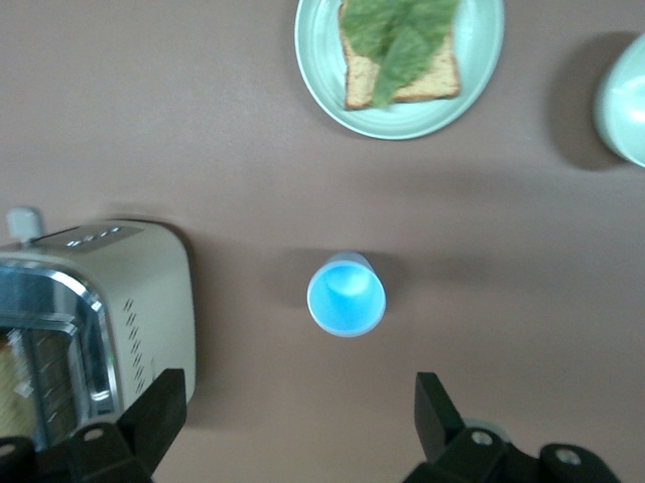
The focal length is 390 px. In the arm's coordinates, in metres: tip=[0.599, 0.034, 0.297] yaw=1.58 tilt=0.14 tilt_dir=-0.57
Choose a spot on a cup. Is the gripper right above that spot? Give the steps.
Cup: pixel (346, 294)
Spot straight below the gripper: (332, 262)
Error right in the picture ≈ 0.011 m
Error up in the picture ≈ -0.057 m
Picture right, in the arm's axes = (cos(yaw), sin(yaw)) = (cos(1.58), sin(1.58)) = (-0.009, 1.000)
Picture up, in the arm's axes = (-sin(yaw), cos(yaw)) = (-1.000, -0.009)
Move = error right · picture right + error up · picture up = 0.011 · (-0.009, 1.000) + (-0.057) · (-1.000, -0.009) = (0.057, 0.012) m
Target = tip + move = (0.599, 0.034) + (0.057, 0.012) = (0.656, 0.046) m
Distance to move = √(0.057² + 0.012²) = 0.058 m
Lined up (within 0.02 m)? 0.058 ≥ 0.02, so no
